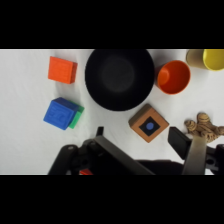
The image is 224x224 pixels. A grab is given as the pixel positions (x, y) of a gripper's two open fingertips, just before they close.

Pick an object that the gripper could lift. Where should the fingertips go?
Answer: [[60, 85], [69, 55]]

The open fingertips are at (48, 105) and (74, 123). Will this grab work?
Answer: Yes

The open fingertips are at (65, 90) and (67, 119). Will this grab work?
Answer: No

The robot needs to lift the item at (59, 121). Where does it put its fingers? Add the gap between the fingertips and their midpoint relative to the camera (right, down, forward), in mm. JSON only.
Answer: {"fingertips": [[48, 105], [77, 118]], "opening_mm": 78, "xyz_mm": [-127, -4, 311]}

